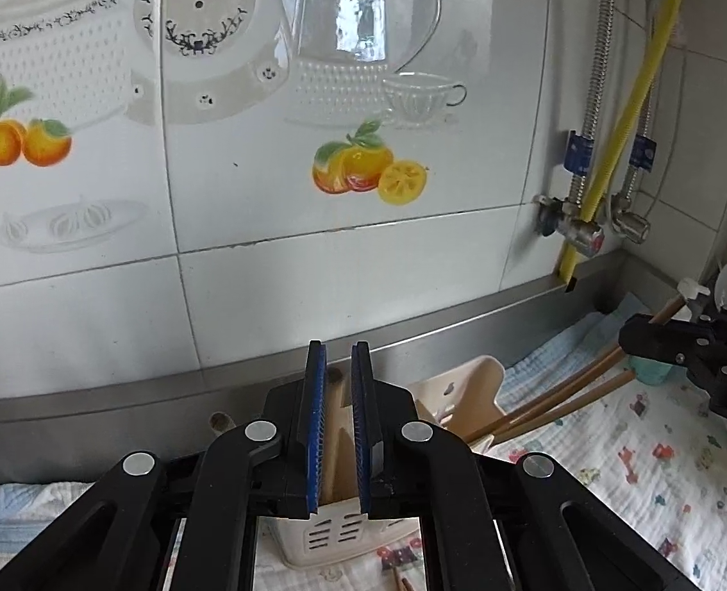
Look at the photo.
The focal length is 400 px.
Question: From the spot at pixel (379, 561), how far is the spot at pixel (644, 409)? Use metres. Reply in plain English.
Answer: I'd say 0.397 metres.

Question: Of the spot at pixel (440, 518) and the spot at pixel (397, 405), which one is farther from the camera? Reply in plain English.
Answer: the spot at pixel (397, 405)

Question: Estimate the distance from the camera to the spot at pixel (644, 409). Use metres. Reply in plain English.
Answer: About 0.423 metres from the camera.

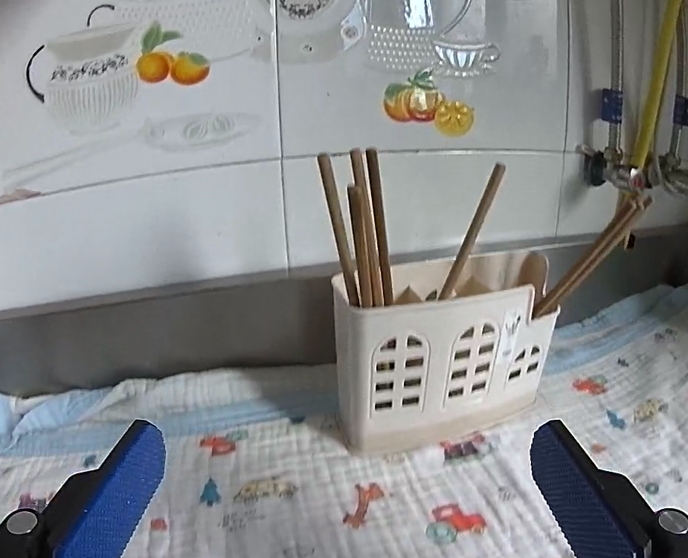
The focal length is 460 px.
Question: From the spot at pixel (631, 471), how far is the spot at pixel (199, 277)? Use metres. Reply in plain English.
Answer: I'd say 0.437 metres.

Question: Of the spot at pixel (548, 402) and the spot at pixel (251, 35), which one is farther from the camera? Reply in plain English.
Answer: the spot at pixel (548, 402)

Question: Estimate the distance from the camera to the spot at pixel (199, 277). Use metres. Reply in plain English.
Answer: About 0.429 metres from the camera.

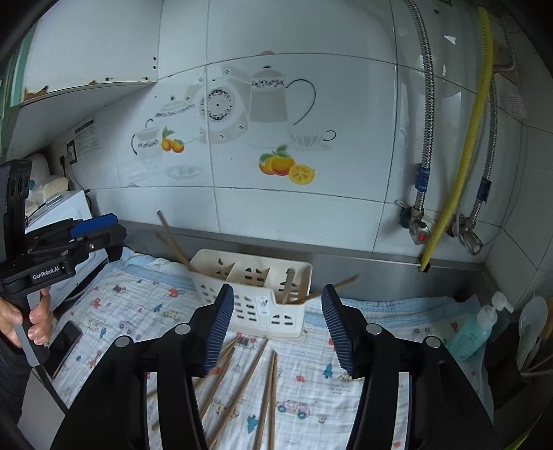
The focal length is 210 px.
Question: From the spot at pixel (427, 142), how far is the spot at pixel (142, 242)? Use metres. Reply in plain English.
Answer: I'd say 0.696 metres.

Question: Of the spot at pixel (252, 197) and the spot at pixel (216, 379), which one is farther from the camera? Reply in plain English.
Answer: the spot at pixel (252, 197)

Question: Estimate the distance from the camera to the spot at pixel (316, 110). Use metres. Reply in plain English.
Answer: About 0.294 metres from the camera.

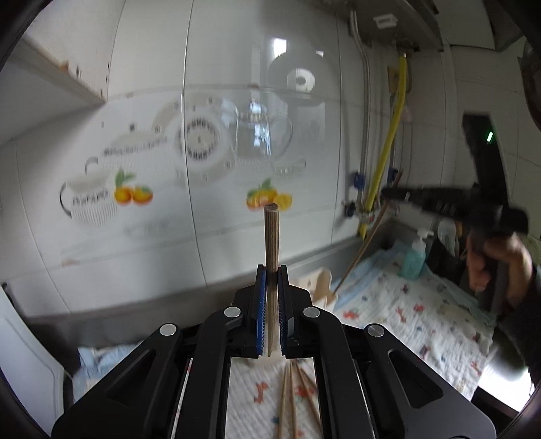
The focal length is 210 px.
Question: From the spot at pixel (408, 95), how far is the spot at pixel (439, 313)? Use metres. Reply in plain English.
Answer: I'd say 0.673 metres.

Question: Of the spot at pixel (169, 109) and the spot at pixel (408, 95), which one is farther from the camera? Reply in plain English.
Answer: the spot at pixel (408, 95)

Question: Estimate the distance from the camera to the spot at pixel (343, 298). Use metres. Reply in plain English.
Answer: About 0.492 metres from the camera.

